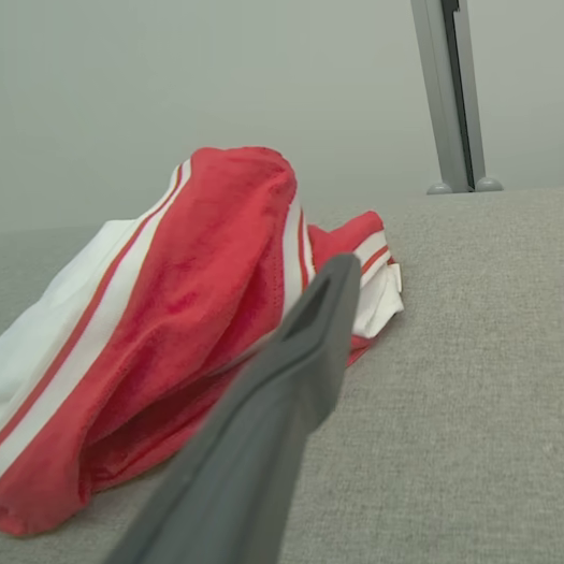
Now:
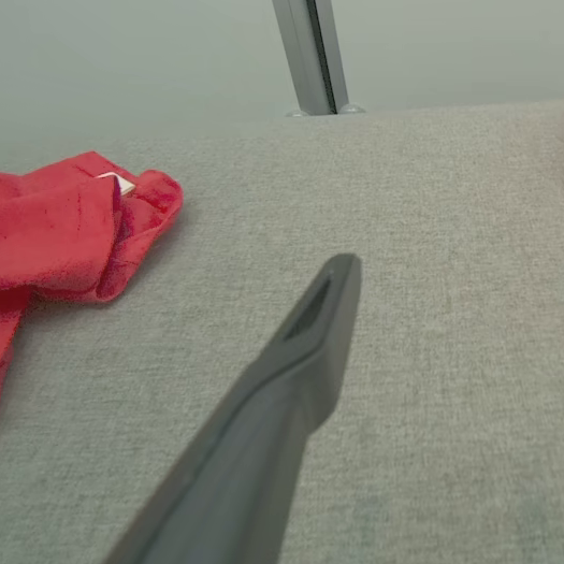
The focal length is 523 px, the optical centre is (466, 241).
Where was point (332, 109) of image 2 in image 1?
[471, 184]
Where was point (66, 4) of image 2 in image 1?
[258, 96]
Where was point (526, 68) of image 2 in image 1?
out of view
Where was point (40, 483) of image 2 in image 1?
[327, 494]
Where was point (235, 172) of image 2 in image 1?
[427, 244]
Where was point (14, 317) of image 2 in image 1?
hidden
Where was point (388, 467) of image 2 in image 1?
out of view
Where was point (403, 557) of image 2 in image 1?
out of view
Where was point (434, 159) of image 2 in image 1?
out of view
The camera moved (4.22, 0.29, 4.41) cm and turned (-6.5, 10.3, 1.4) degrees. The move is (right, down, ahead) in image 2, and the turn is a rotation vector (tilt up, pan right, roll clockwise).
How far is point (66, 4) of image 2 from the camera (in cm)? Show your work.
Match in image 1: (258, 96)
Lens distortion: too large to triangulate
Depth by eye ~ 57.1 cm
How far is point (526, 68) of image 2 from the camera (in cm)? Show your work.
Match in image 1: out of view, so can't triangulate
Depth by eye ~ 64.0 cm
